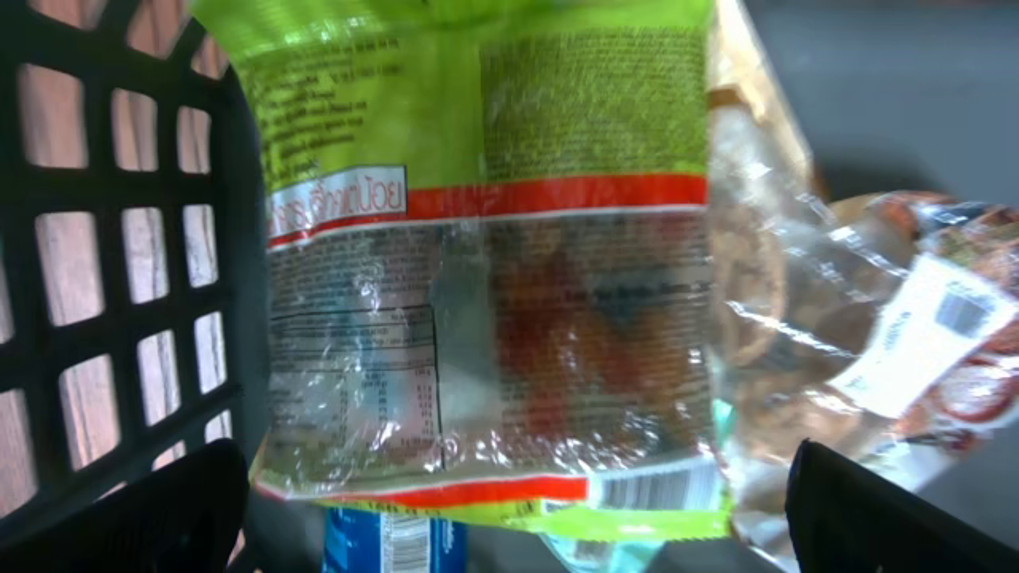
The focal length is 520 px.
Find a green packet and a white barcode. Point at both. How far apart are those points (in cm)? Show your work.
Green packet: pixel (483, 126), depth ≈ 13.8 cm
White barcode: pixel (680, 486), depth ≈ 14.1 cm
Difference across the image ≈ 11.1 cm
Depth difference = 14.1 - 13.8 = 0.3 cm
Distance = sqrt(difference across the image^2 + depth difference^2) = sqrt(11.1^2 + 0.3^2) = 11.1 cm
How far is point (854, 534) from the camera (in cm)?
7.5
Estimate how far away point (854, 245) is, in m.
0.159
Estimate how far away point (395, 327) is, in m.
0.139
